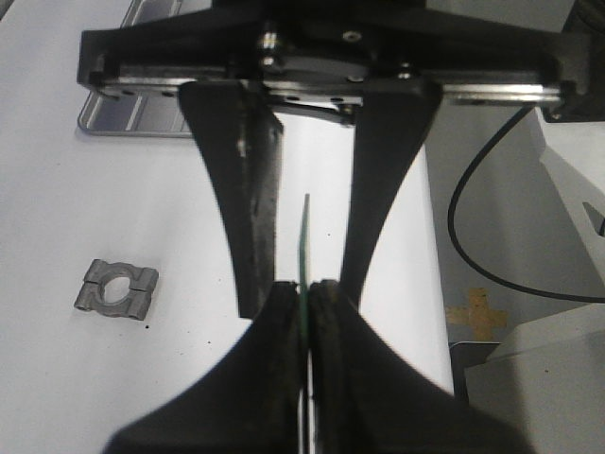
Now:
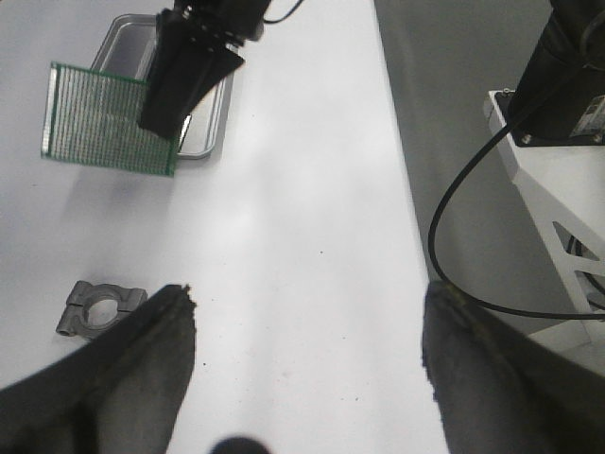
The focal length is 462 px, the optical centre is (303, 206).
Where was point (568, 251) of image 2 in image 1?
[601, 233]
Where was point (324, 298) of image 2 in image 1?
hidden
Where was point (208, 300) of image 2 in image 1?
[215, 280]
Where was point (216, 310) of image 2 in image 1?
[222, 290]
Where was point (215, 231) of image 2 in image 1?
hidden
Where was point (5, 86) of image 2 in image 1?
[33, 66]
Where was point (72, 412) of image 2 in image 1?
on the gripper
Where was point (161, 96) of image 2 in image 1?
moved
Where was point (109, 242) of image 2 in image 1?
[125, 221]
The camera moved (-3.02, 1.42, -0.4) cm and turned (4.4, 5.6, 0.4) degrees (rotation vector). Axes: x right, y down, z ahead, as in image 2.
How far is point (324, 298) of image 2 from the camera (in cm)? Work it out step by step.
In image 1: hidden, so can't triangulate
Estimated depth ≈ 34.9 cm
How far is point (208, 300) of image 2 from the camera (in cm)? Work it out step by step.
In image 1: (215, 280)
Lens distortion: small
Without the rotation = (215, 280) rotated by (-4.4, -5.6, -0.4) degrees = (166, 320)
Shift in x = 166 − 208 = -42 px
Pixels from centre = 166 − 303 = -137 px
Depth = (focal length × move right − pixels from centre × move ahead) ÷ shift = (462 × (-3.02) − (-137) × (-0.4)) ÷ (-42) = (-1395.24 − 54.8) ÷ (-42) = -1450.04 ÷ (-42) = 34.5 cm
